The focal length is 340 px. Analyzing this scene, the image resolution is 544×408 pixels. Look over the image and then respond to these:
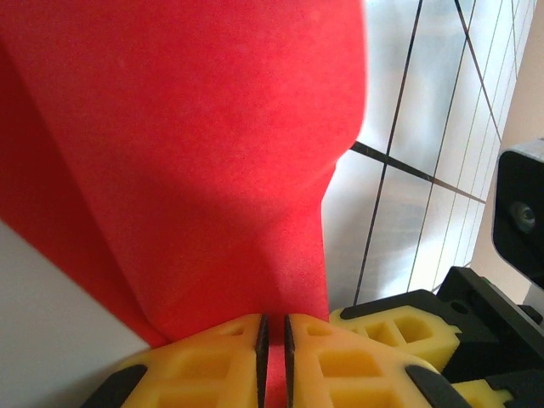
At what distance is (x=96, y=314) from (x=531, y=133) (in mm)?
729

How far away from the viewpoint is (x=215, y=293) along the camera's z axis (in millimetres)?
79

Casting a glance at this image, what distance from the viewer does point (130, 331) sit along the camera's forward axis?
0.220ft

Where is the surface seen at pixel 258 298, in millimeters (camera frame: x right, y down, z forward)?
(-3, 24, 88)

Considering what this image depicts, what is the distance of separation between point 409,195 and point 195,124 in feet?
0.54

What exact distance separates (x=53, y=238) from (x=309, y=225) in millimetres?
63

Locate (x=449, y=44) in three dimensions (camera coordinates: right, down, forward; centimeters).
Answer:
(10.7, -9.6, 19.9)

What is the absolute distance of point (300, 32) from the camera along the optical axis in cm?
7.7

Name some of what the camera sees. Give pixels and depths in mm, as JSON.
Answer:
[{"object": "paper", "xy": [188, 153], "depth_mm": 65}]

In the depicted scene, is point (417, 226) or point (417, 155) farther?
point (417, 226)

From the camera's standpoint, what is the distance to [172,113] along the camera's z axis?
0.06 meters

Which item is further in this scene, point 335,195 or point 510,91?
point 510,91

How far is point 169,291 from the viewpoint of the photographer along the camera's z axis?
7.0 cm

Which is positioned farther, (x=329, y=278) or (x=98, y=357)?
(x=329, y=278)

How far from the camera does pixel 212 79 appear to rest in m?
0.06

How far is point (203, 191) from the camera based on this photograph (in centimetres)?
6.9

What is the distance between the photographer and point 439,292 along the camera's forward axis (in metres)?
0.15
